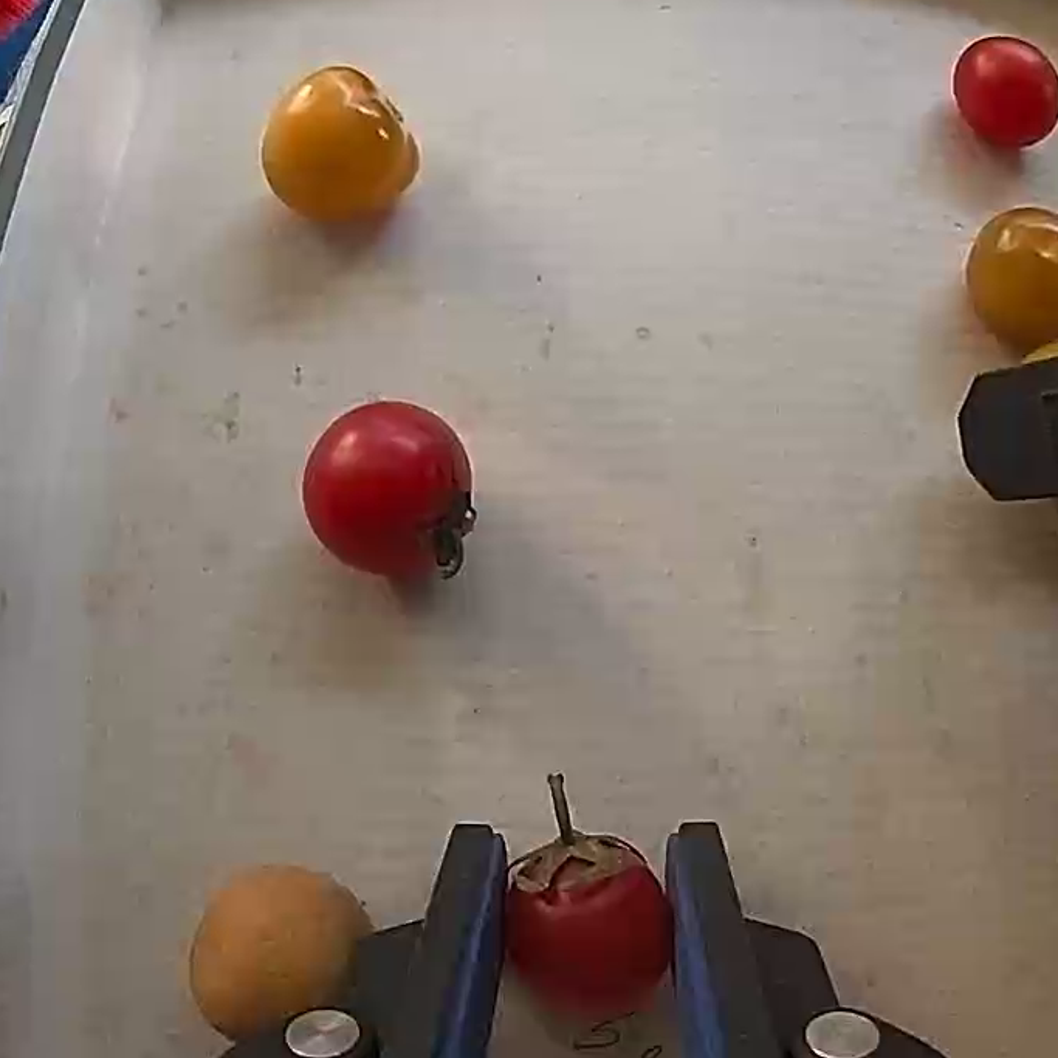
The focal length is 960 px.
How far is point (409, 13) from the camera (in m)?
0.16
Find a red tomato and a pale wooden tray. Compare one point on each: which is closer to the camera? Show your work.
Red tomato: at (386, 476), depth ≈ 11.9 cm
Pale wooden tray: at (669, 20), depth ≈ 15.9 cm
Compare the depths: 11.9 < 15.9
Closer: red tomato
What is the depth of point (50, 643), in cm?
13.3
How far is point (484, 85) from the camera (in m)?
0.15
